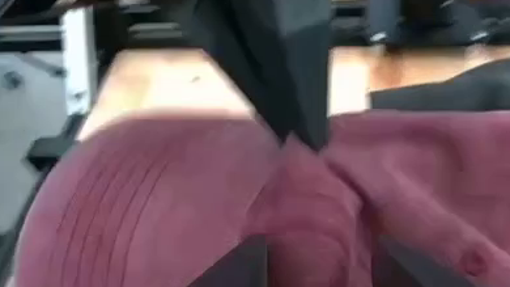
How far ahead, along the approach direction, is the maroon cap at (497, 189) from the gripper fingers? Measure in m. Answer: approximately 0.02 m
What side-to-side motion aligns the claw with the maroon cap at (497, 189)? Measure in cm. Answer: right: 5 cm
